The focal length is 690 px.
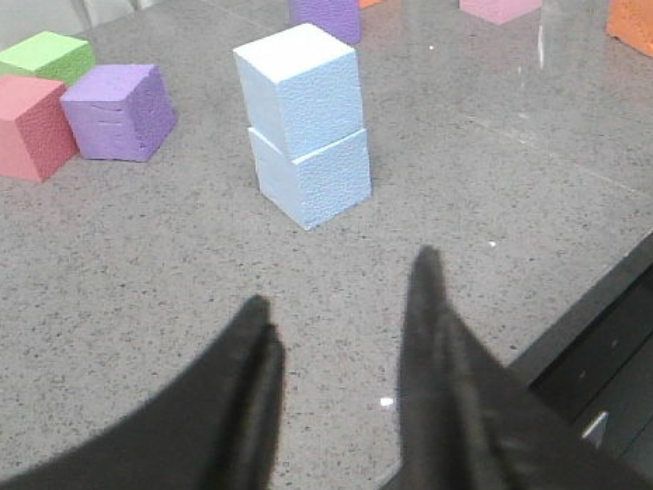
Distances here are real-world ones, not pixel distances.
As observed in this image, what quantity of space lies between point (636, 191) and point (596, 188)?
2.7 centimetres

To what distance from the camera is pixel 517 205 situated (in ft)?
1.571

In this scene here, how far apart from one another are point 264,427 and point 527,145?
47.3 cm

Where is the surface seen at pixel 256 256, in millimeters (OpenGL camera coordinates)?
(-48, -7, -471)

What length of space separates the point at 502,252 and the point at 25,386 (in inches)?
11.74

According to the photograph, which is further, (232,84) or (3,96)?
(232,84)

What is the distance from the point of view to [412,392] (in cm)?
10.4

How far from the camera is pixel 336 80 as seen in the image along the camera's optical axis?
0.431 m

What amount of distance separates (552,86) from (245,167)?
0.912 feet

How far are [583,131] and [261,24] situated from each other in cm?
38.7

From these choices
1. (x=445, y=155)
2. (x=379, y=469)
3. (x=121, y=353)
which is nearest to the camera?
(x=379, y=469)

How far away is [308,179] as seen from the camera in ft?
1.508

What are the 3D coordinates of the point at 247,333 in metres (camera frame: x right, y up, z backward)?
(-0.011, -0.013, -0.102)

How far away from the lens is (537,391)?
43.0cm

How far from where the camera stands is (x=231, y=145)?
578mm

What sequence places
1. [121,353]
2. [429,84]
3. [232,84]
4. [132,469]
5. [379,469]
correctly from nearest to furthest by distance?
[132,469] → [379,469] → [121,353] → [429,84] → [232,84]

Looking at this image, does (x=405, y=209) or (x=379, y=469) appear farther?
(x=405, y=209)

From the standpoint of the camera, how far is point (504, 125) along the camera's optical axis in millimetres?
554

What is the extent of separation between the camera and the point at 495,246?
451mm

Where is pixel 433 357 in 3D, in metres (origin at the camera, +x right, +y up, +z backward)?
(0.015, -0.016, -0.099)

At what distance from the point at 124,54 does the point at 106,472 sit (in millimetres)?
730

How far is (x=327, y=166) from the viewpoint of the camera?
1.522 ft

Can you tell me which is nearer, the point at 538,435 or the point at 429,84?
the point at 538,435
